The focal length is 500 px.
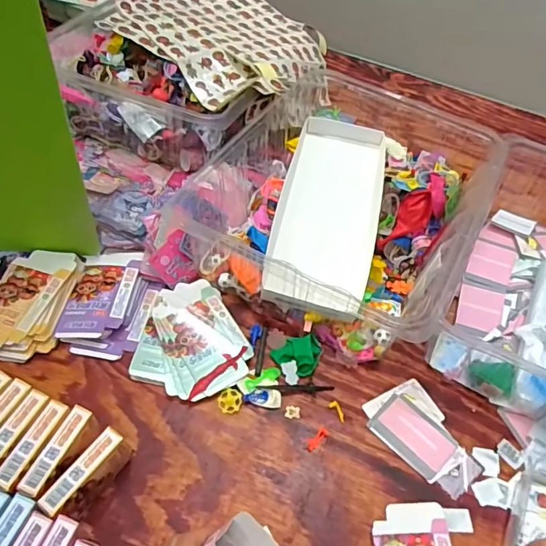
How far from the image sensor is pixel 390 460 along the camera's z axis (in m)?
0.59

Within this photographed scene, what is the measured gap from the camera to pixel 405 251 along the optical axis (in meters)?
0.76

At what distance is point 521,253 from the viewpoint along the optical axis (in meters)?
0.79

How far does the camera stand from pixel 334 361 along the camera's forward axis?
0.67 metres

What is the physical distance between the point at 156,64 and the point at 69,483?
68.4 centimetres

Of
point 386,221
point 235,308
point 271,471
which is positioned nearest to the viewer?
point 271,471

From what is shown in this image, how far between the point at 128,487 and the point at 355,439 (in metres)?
0.27

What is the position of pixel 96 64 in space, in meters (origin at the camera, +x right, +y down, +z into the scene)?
(-0.304, -0.361, 0.859)

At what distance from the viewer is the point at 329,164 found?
83.3 cm

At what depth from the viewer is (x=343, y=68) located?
3.824 feet

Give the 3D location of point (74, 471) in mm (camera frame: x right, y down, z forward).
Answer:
(-196, 196, 489)

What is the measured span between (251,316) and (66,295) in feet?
0.83

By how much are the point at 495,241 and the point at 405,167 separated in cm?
18.8

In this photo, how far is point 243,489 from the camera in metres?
0.55

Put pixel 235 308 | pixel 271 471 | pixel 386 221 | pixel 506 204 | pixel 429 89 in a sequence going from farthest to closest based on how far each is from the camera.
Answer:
1. pixel 429 89
2. pixel 506 204
3. pixel 386 221
4. pixel 235 308
5. pixel 271 471

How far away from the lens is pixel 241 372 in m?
0.63

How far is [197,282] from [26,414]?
26.8 centimetres

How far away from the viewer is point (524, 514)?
0.54m

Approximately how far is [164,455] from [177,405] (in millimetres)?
60

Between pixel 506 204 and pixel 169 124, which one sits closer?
pixel 169 124

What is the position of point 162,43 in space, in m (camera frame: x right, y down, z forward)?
(-0.188, -0.389, 0.845)

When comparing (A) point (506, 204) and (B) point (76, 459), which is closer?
(B) point (76, 459)
